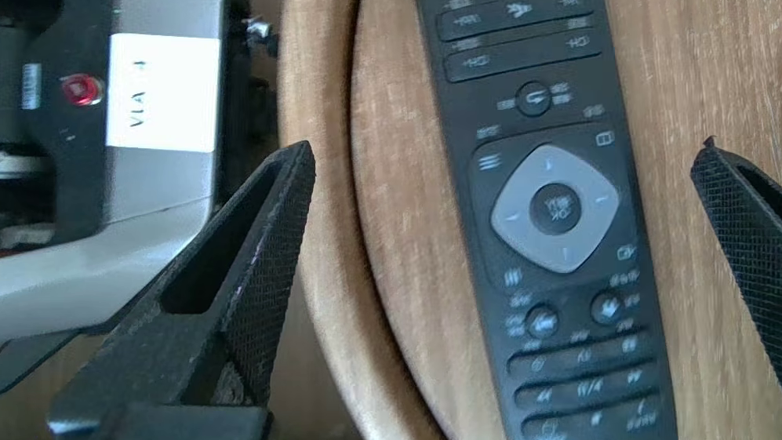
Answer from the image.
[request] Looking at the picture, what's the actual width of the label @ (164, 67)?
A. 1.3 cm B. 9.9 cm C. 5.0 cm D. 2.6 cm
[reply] B. 9.9 cm
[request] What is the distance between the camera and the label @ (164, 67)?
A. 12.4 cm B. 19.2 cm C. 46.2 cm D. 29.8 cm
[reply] C. 46.2 cm
